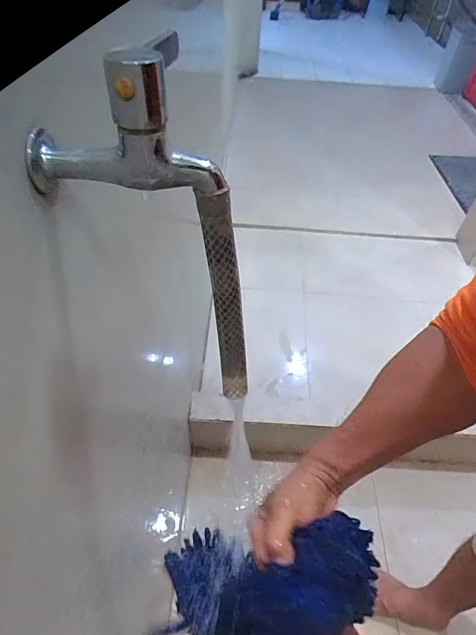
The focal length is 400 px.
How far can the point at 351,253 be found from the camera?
1740mm

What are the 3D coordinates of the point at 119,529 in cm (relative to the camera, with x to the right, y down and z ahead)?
(-29.6, 53.0, 99.6)

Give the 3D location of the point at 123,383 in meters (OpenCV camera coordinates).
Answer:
(-0.299, 0.174, 1.043)

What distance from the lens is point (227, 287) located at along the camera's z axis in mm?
278

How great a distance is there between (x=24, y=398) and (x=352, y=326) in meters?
1.286

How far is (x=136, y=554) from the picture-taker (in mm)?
985

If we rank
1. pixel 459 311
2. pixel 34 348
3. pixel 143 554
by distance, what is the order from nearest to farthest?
pixel 459 311 → pixel 34 348 → pixel 143 554

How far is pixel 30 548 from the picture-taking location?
2.940 feet

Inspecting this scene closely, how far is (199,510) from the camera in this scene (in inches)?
42.12

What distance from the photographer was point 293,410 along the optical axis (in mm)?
1086

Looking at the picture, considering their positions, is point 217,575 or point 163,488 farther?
point 163,488

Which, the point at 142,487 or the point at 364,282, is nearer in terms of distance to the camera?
the point at 142,487

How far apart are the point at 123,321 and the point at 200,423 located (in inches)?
13.20

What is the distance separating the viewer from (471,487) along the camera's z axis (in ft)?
3.662

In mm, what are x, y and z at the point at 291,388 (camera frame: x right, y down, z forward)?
(175, 232, 1310)

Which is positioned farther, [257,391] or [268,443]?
[257,391]

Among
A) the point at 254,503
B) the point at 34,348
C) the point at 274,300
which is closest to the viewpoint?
the point at 34,348

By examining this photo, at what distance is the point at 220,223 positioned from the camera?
251 millimetres

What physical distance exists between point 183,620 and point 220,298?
0.580 meters

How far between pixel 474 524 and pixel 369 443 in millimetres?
847

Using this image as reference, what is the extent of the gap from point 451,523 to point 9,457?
109.7 cm

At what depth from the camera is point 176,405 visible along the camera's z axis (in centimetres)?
111.2

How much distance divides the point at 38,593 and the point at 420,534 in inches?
36.04
